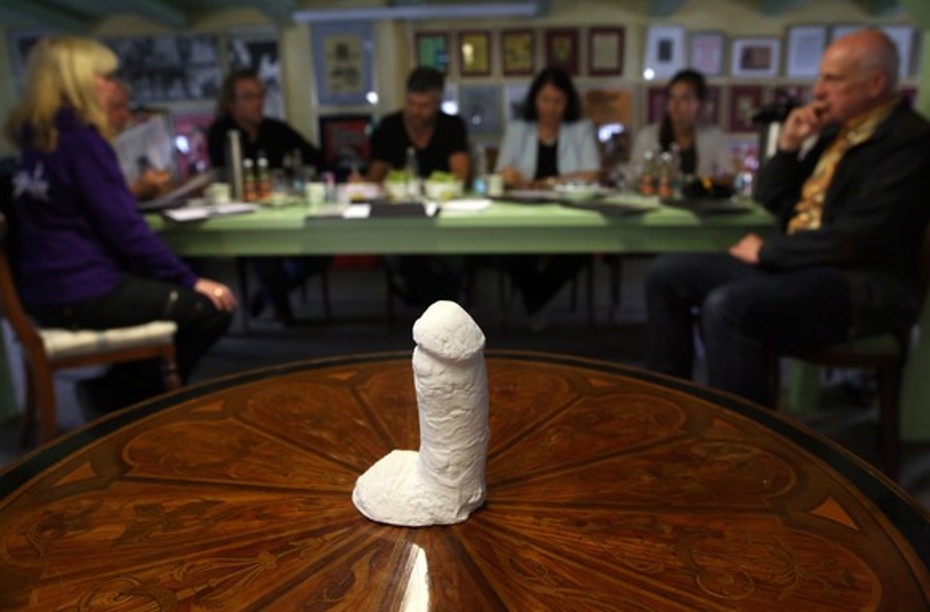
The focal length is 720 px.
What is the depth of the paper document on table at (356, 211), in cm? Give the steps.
Opposite edges: (342, 211), (370, 211)
Actual span ≈ 10.5 cm
Span in the image = 370 - 342 = 28 px
Depth = focal length * actual span / span in the image = 720 * 10.5 / 28 = 270.0 cm
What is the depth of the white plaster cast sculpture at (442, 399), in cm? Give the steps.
Opposite edges: (463, 308), (382, 524)
Actual span ≈ 29.0 cm
Span in the image = sqrt((463 - 382)^2 + (524 - 308)^2) = 231 px
Depth = focal length * actual span / span in the image = 720 * 29.0 / 231 = 90.4 cm
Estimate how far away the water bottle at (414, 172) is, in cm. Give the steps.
Opposite edges: (411, 145), (415, 199)
Actual span ≈ 23.1 cm
Span in the image = sqrt((415 - 411)^2 + (199 - 145)^2) = 54 px
Depth = focal length * actual span / span in the image = 720 * 23.1 / 54 = 308.0 cm
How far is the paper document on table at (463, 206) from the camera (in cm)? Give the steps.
Opposite edges: (440, 205), (491, 204)
Actual span ≈ 19.7 cm
Span in the image = sqrt((491 - 440)^2 + (205 - 204)^2) = 51 px
Depth = focal length * actual span / span in the image = 720 * 19.7 / 51 = 278.1 cm
